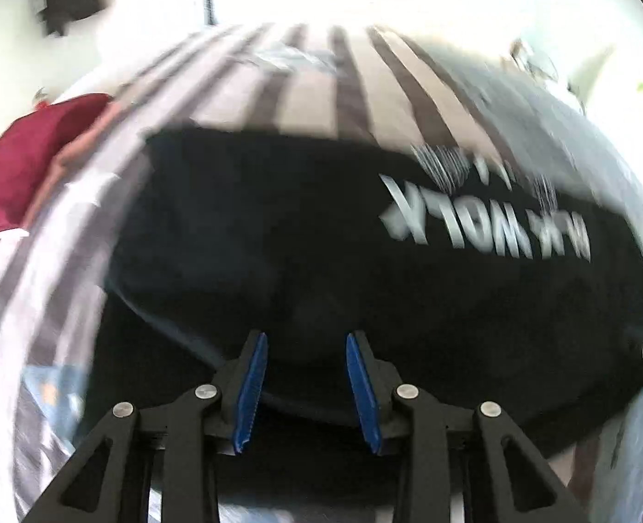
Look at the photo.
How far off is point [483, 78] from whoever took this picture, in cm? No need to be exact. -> 58 centimetres
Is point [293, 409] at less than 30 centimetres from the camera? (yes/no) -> yes
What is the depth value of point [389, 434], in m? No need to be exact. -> 0.06 metres
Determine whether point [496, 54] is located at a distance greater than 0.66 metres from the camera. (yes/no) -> yes
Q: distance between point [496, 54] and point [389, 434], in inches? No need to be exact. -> 74 inches
